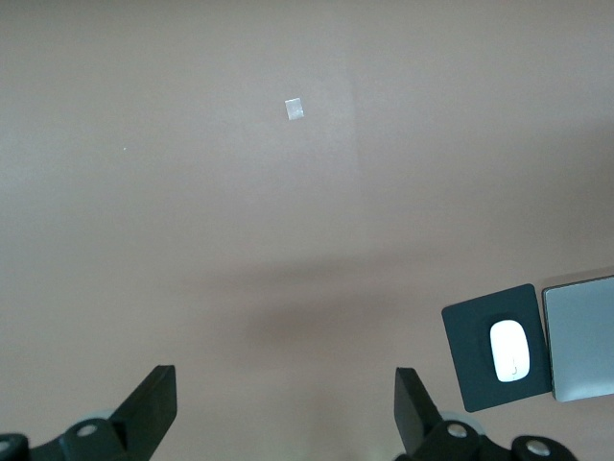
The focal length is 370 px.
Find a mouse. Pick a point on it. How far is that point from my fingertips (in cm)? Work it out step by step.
Where the fingertips would meet: pixel (286, 375), depth ≈ 16.4 cm
Mouse: pixel (509, 351), depth ≈ 62.4 cm
Forward = object depth − fingertip depth = 62.4 − 16.4 = 46.0 cm
Right of the fingertips ≈ 34.8 cm
Down from the fingertips ≈ 13.4 cm
Straight-line distance = √(forward² + right² + down²) = √(46.0² + 34.8² + 13.4²) = 59.2 cm
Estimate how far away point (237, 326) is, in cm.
63.9
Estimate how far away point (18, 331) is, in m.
0.642
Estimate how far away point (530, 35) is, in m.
0.562
